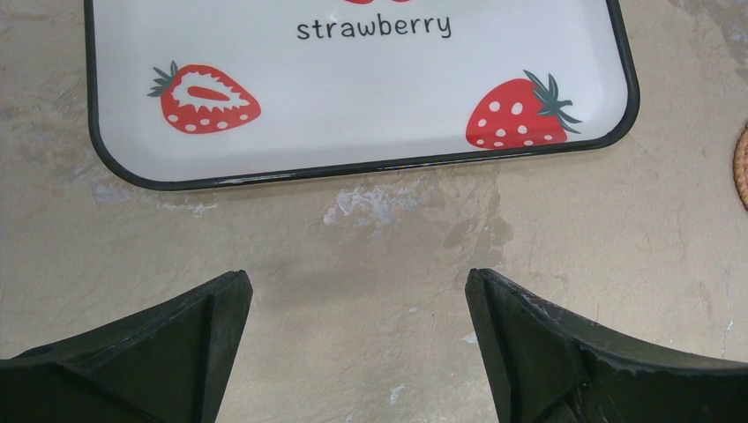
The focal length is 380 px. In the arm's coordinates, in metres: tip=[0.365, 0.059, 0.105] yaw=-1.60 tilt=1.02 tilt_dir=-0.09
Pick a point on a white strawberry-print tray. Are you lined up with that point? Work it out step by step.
White strawberry-print tray: at (250, 92)
Going straight down, the gripper lands at: (351, 282)
Error right in the picture ≈ -0.067 m
Error up in the picture ≈ 0.120 m
Picture right, in the arm's axes = (cos(yaw), sin(yaw)) = (cos(-1.60), sin(-1.60)) = (-0.029, -1.000)
Picture up, in the arm's axes = (-sin(yaw), cos(yaw)) = (1.000, -0.029)
Move = error right · picture right + error up · picture up = -0.067 · (-0.029, -1.000) + 0.120 · (1.000, -0.029) = (0.122, 0.064) m
Target = tip + move = (0.365, 0.059) + (0.122, 0.064) = (0.487, 0.123) m
Distance to move = √(0.122² + 0.064²) = 0.138 m
Lined up (within 0.02 m)? 0.138 ≥ 0.02, so no
